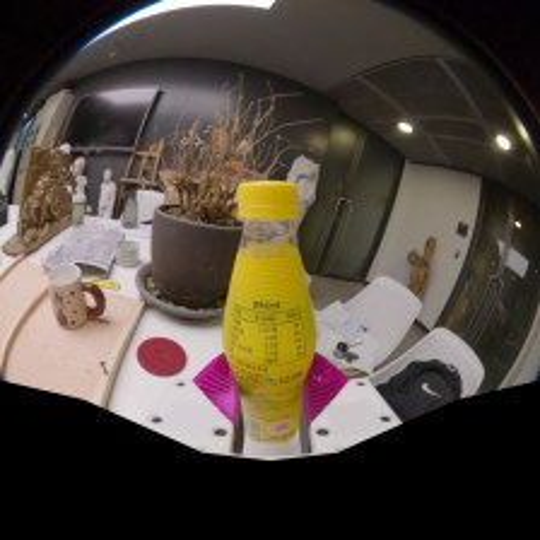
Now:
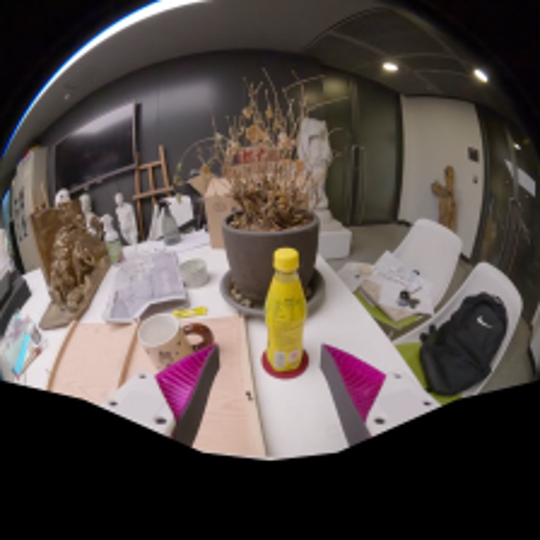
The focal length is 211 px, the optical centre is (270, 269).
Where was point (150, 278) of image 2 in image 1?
[92, 246]
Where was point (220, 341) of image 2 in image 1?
[111, 314]
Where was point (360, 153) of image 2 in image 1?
[345, 206]
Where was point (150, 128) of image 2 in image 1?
[160, 120]
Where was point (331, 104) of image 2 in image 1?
[333, 152]
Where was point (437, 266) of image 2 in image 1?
[388, 326]
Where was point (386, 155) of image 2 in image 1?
[371, 215]
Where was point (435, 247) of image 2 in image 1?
[390, 306]
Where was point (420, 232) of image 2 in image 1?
[378, 289]
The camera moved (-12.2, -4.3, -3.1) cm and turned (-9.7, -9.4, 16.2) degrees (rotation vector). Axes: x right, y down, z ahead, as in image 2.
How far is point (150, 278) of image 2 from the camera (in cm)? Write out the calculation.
Match in image 1: (92, 246)
Lens distortion: too large to triangulate
Depth ≈ 62.8 cm
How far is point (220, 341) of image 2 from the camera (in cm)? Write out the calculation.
Match in image 1: (111, 314)
Lens distortion: too large to triangulate
Depth ≈ 42.5 cm
